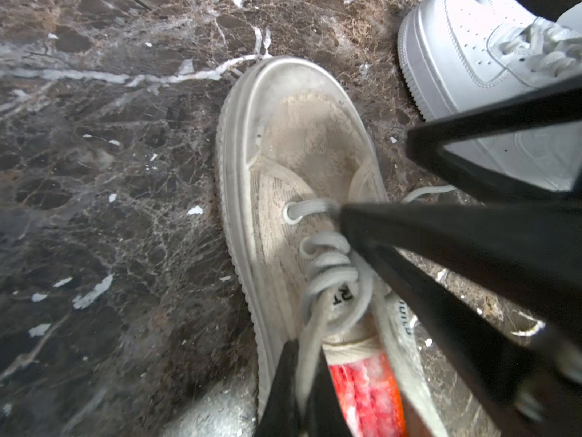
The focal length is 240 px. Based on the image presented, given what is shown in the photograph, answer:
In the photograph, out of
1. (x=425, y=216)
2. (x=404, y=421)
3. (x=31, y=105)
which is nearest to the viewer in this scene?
(x=425, y=216)

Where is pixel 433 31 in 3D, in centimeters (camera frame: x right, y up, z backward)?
(13.0, 16.0, -21.7)

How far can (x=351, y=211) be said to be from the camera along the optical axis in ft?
0.271

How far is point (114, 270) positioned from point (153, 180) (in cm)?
4.8

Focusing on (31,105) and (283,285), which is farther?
(31,105)

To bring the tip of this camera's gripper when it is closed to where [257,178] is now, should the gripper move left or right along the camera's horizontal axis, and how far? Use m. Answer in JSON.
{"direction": "left", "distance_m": 0.017}

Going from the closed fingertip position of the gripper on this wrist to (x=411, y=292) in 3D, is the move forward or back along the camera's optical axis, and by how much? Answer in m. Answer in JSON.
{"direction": "back", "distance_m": 0.019}

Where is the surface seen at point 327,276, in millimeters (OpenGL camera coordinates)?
(12, -19, -85)

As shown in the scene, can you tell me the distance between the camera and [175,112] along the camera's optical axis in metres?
0.152

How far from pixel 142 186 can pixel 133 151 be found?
0.065 feet

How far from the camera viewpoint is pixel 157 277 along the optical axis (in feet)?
0.428

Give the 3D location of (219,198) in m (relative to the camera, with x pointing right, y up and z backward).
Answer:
(-0.044, 0.011, -0.150)

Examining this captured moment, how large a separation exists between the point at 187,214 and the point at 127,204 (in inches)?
1.16

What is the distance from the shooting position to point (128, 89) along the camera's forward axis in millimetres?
144

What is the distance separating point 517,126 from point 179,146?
161 mm

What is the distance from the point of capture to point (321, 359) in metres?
0.082

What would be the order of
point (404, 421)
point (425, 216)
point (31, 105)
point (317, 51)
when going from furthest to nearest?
point (317, 51) > point (31, 105) > point (404, 421) > point (425, 216)

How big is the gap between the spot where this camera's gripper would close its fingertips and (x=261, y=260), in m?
0.036

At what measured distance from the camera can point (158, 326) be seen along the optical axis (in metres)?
0.126

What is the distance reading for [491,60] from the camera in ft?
0.664

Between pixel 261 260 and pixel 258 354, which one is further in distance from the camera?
pixel 258 354

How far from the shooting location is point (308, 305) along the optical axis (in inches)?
3.36

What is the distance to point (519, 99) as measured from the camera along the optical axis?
80 mm

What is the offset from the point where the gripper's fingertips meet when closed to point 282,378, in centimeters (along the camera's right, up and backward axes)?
(-0.5, 0.3, 2.2)

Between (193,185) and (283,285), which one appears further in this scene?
(193,185)

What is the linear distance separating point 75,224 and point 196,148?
7.0 centimetres

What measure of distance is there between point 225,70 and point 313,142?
9.4cm
